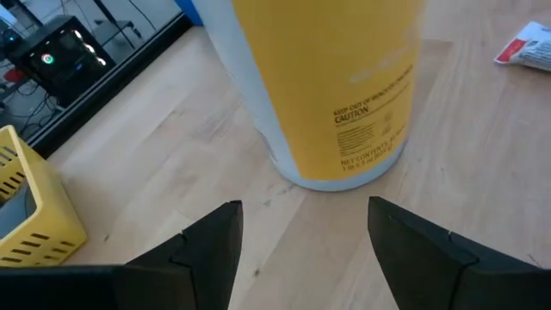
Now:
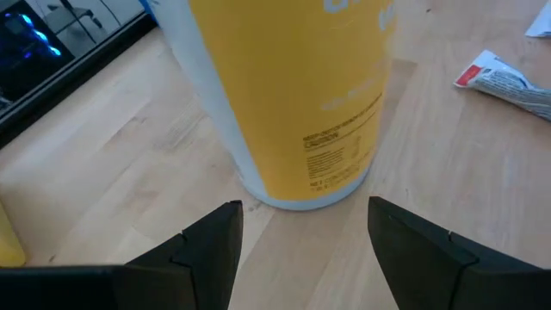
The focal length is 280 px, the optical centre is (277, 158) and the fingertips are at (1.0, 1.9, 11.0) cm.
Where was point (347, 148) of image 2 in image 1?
[377, 124]
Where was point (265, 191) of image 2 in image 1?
[297, 172]
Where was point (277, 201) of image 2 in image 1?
[309, 181]
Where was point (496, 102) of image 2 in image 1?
[544, 77]
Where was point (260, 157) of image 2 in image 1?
[291, 134]
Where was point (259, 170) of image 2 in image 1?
[291, 148]
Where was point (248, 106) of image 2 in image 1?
[279, 80]
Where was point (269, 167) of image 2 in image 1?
[300, 144]
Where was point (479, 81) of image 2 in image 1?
[523, 55]
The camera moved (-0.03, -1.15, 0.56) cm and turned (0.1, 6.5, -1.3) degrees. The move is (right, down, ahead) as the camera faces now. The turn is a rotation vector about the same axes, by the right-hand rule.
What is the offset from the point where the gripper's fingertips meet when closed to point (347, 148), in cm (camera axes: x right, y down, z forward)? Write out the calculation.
Same point in image 1: (377, 124)
Lens distortion: small
Corrected for the turn = (377, 124) rotated by (-0.1, -6.5, 1.3) degrees = (343, 127)
Parallax in y = 127 - 148 = -21 px
Pixels from centre = 127 - 158 = -31 px
Depth = (focal length * move down - pixels from centre * move ahead) / parallax = (280 * (-1.15) - (-31) * 0.56) / (-21) = (-322 - (-17.36)) / (-21) = -304.64 / (-21) = 14.5 cm
Right of the camera = (x - centre x) * depth / focal length = (347 - 277) * 14.5 / 280 = 3.6 cm
Down from the camera = (y - centre y) * depth / focal length = (148 - 158) * 14.5 / 280 = -0.5 cm
From the fingertips = (right, down, depth) - fingertips = (3.6, -0.5, 14.5) - (1.0, 1.9, 11.0) = (2.6, -2.4, 3.5) cm
Between the fingers? no
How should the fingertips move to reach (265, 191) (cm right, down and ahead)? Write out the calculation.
Same point in image 1: (297, 172)
Lens distortion: small
Corrected for the turn = (297, 172) rotated by (-0.1, -6.5, 1.3) degrees = (265, 173)
Parallax in y = 173 - 191 = -18 px
Pixels from centre = 173 - 158 = 15 px
Depth = (focal length * move down - pixels from centre * move ahead) / parallax = (280 * (-1.15) - 15 * 0.56) / (-18) = (-322 - 8.4) / (-18) = -330.4 / (-18) = 18.4 cm
Right of the camera = (x - centre x) * depth / focal length = (265 - 277) * 18.4 / 280 = -0.8 cm
Down from the camera = (y - centre y) * depth / focal length = (191 - 158) * 18.4 / 280 = 2.2 cm
From the fingertips = (right, down, depth) - fingertips = (-0.8, 2.2, 18.4) - (1.0, 1.9, 11.0) = (-1.8, 0.3, 7.4) cm
Between the fingers? no
